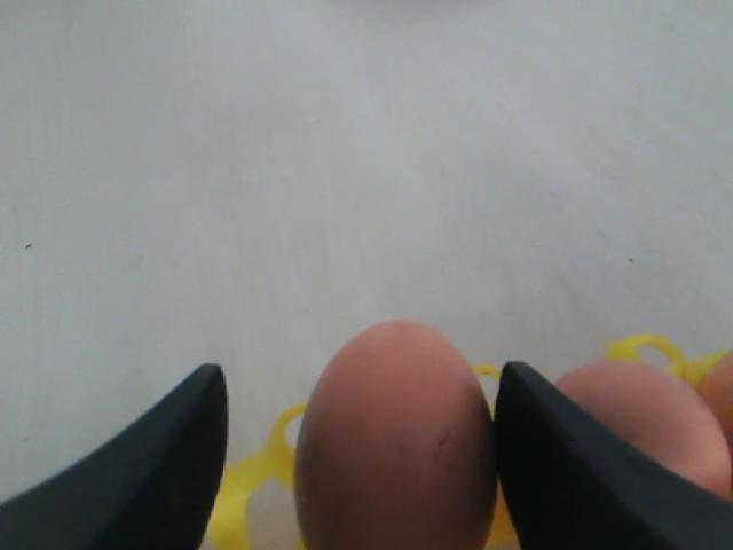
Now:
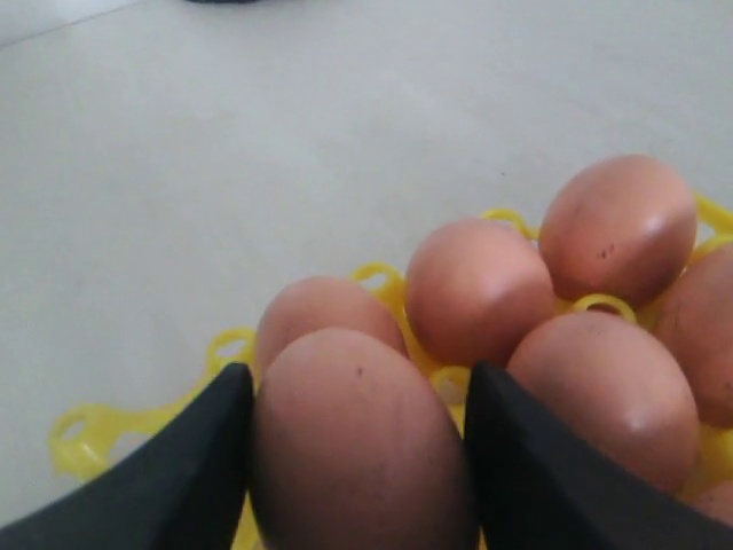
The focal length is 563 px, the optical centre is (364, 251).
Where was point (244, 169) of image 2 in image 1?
[337, 172]
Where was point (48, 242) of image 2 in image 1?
[115, 200]
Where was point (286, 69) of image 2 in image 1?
[404, 68]
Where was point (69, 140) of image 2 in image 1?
[161, 89]
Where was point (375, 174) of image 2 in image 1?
[481, 219]
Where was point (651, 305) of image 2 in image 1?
out of view
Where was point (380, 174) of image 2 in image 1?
[487, 221]
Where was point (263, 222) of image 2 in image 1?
[347, 243]
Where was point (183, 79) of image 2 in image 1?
[293, 52]
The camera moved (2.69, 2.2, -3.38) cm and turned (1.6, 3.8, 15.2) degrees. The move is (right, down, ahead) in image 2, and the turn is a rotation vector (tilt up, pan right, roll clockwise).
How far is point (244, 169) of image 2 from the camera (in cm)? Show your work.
In image 1: (337, 172)
Lens distortion: small
Corrected for the turn = (337, 172) rotated by (-1.6, -3.8, -15.2) degrees = (282, 202)
Disparity in x = 282 - 244 = 38 px
Pixels from centre = 282 - 364 = -82 px
Depth = (focal length × move right - pixels from centre × move ahead) / disparity = (563 × 2.69 - (-82) × (-3.38)) / 38 = (1514.47 - 277.16) / 38 = 1237.31 / 38 = 32.6 cm
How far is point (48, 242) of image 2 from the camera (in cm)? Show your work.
In image 1: (115, 200)
Lens distortion: small
Corrected for the turn = (115, 200) rotated by (-1.6, -3.8, -15.2) degrees = (67, 288)
Disparity in y = 288 - 242 = 46 px
Pixels from centre = 288 - 251 = 37 px
Depth = (focal length × move down - pixels from centre × move ahead) / disparity = (563 × 2.2 - 37 × (-3.38)) / 46 = (1238.6 - (-125.06)) / 46 = 1363.66 / 46 = 29.6 cm
